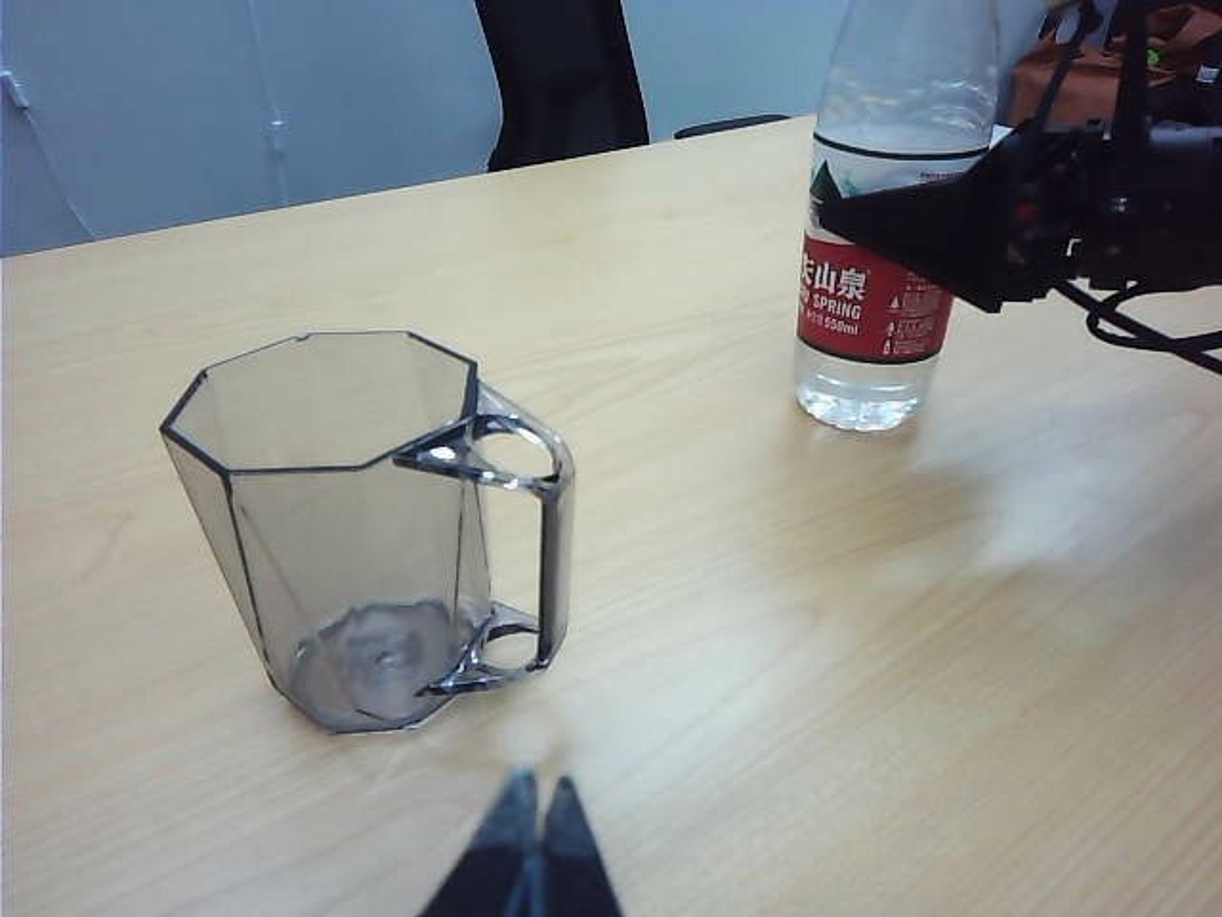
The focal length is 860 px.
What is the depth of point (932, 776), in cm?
25.5
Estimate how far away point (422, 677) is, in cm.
26.0
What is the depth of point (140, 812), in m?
0.244
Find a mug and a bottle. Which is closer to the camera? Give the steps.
Mug: at (365, 535), depth ≈ 22.3 cm
Bottle: at (869, 306), depth ≈ 37.3 cm
Comparison: 22.3 < 37.3
Closer: mug
